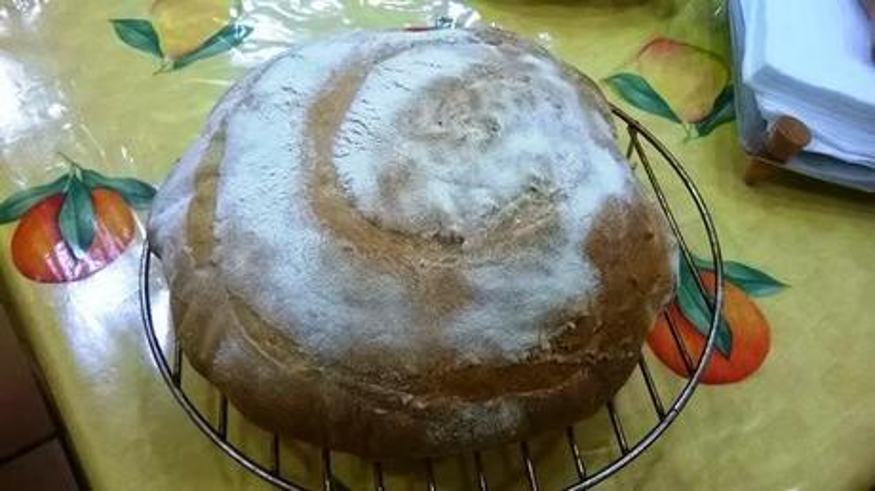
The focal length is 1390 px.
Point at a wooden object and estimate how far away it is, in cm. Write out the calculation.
Location: (778, 149)
Edge pixels: (746, 181), (801, 122)
Size in the image = sqrt((801 - 746)^2 + (181 - 122)^2) = 81 px
Physical size ≈ 4.8 cm
Distance = focal length * physical size / size in the image = 1390 * 4.8 / 81 = 82.4 cm
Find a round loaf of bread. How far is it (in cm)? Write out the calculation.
Location: (411, 246)
Edge pixels: (149, 235), (674, 254)
Size in the image = sqrt((674 - 149)^2 + (254 - 235)^2) = 525 px
Physical size ≈ 25.2 cm
Distance = focal length * physical size / size in the image = 1390 * 25.2 / 525 = 66.7 cm
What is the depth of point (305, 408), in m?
0.653
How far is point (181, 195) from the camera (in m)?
0.704
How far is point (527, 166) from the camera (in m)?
0.677
